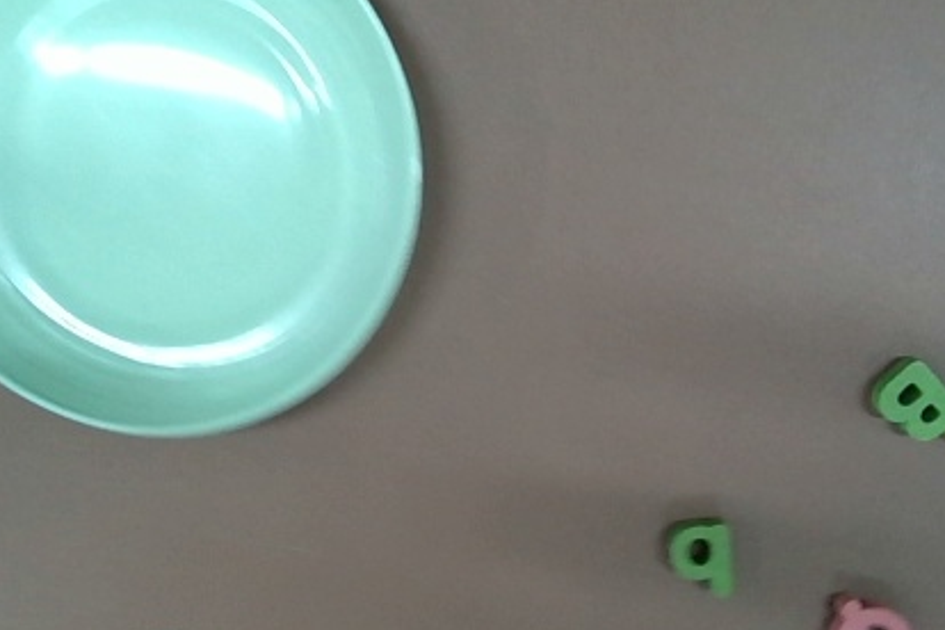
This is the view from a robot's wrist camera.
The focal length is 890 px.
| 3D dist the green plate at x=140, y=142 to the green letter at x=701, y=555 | 0.279 meters |
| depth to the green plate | 0.336 meters |
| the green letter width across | 0.028 meters |
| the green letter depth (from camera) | 0.370 meters |
